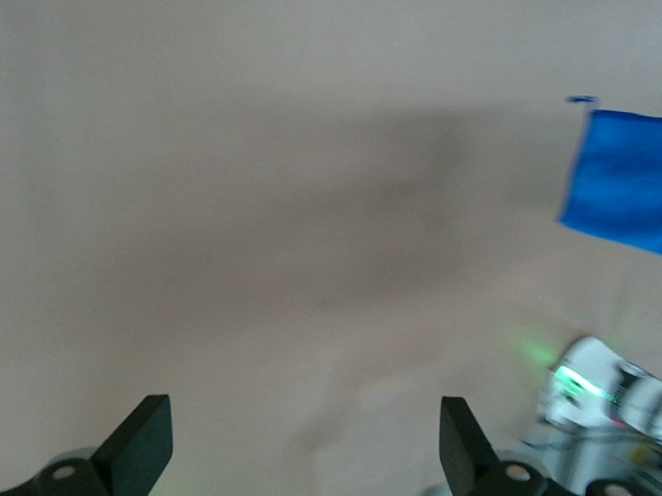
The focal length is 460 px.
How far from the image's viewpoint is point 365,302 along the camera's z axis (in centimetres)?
71.8

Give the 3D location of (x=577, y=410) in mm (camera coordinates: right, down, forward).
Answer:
(572, 378, 1046)

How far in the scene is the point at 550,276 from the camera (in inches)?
36.13

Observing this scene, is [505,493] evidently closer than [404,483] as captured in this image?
Yes

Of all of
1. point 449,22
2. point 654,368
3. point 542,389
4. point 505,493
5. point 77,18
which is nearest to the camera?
point 505,493

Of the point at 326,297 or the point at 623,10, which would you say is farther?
the point at 623,10

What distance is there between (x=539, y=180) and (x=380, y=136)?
354 millimetres

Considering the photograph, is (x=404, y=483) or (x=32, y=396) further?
(x=404, y=483)

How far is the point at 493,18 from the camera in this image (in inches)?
25.79

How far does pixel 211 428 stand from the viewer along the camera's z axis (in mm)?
665

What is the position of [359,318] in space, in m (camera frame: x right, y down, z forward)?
(0.045, 0.112, 0.724)

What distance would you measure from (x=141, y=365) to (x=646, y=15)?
3.275ft

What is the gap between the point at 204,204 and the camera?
554 mm

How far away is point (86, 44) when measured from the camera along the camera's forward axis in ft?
1.479

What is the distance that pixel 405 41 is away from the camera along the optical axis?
60.5cm

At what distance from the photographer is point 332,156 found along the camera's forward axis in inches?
24.02

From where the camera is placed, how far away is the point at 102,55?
46.0 centimetres

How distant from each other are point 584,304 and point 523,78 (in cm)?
55.8

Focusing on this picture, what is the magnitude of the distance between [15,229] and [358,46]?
0.444m

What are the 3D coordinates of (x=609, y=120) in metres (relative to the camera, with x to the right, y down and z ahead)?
(0.338, -0.155, 0.549)

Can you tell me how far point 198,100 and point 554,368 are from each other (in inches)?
37.53

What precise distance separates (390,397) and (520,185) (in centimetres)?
44.0

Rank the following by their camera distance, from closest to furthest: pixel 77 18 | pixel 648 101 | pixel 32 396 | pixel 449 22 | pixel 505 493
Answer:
pixel 505 493, pixel 77 18, pixel 32 396, pixel 449 22, pixel 648 101
